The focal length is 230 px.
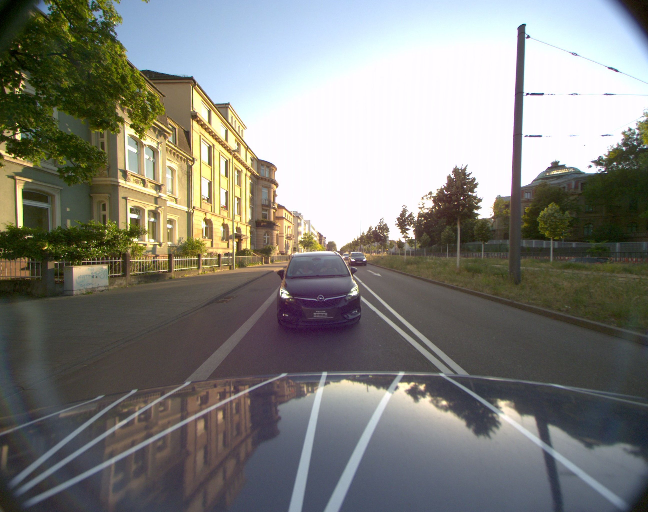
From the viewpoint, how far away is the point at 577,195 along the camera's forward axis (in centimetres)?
5691

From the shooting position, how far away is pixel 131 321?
5.74 m

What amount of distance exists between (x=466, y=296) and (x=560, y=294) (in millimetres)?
2696

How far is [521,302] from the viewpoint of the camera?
631 centimetres

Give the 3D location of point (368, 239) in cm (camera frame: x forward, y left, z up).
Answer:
(4278, -809, 350)

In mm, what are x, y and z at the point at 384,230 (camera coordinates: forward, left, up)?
(31531, -8162, 3917)

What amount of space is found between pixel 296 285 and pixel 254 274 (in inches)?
513

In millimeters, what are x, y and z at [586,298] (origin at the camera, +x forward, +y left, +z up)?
(6564, -7544, -1154)

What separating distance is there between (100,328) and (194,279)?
27.6ft

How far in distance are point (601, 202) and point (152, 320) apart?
87.6 m

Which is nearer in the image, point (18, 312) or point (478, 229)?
point (18, 312)

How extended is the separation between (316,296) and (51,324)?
621 cm

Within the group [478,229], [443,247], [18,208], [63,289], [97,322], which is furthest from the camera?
[443,247]

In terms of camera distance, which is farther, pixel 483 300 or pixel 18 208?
pixel 18 208

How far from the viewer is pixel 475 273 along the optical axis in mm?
11942

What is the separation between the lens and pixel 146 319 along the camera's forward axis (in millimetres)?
5938

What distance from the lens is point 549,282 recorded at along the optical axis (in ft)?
31.1

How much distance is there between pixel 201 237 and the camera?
21082 mm

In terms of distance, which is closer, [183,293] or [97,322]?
[97,322]

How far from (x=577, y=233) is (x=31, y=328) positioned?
87238mm

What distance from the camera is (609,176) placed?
1744 inches

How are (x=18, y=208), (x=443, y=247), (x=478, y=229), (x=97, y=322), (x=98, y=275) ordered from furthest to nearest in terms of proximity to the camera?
(x=443, y=247) > (x=478, y=229) > (x=18, y=208) > (x=98, y=275) > (x=97, y=322)

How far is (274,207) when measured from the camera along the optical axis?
1527 inches
